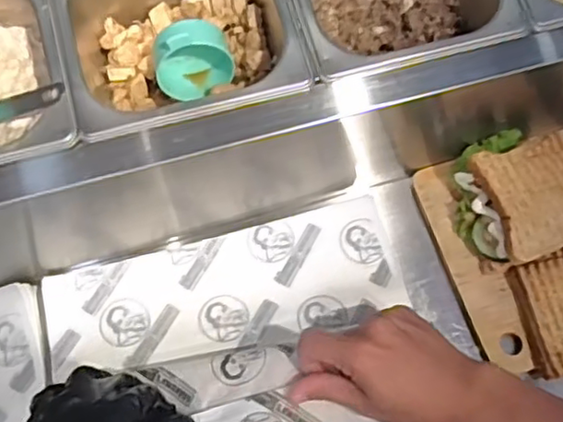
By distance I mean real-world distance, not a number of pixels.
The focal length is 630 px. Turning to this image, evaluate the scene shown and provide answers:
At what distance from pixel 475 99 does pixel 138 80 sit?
0.30 meters

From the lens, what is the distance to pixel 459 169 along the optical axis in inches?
22.80

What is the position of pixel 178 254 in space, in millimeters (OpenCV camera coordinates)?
(-91, 38, 578)

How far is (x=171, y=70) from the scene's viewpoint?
531 millimetres

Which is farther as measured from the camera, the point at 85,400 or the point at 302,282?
the point at 302,282

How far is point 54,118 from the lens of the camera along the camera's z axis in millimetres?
455

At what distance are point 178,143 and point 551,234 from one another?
30.6 cm

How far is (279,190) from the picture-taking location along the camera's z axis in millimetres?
597

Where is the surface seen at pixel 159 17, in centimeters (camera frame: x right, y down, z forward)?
(-10.6, -17.1, 56.0)

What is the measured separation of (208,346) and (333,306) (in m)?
0.11

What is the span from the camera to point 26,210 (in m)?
0.60

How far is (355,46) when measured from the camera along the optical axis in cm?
56.1

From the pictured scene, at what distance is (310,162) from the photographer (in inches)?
23.73

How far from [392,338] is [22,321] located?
313mm

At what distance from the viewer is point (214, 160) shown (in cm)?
59.5

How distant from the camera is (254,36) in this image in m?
0.53

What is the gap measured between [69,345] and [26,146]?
183 millimetres

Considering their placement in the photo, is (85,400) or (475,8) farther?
(475,8)

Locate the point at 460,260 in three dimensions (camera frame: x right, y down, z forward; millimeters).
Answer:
(160, 43, 559)

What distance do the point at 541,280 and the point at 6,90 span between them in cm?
47.0
